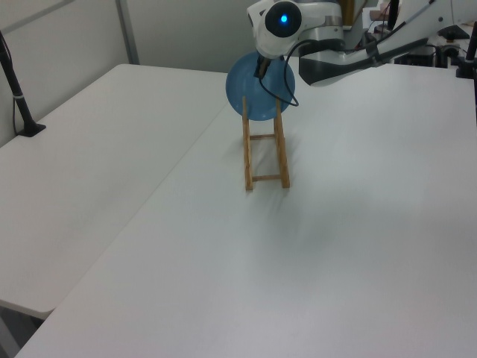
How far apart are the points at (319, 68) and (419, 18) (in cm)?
20.7
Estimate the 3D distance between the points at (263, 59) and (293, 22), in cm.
24.7
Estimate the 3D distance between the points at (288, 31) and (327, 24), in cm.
9.4
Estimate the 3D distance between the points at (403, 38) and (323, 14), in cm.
16.9
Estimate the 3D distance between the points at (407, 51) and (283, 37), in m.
0.245
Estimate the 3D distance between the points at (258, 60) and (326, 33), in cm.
28.0
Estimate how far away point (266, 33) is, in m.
0.925
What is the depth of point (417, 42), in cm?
87.3
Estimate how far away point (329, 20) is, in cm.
93.5
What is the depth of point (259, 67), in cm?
115.2
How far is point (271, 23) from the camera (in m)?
0.906
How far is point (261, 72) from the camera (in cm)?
115.7
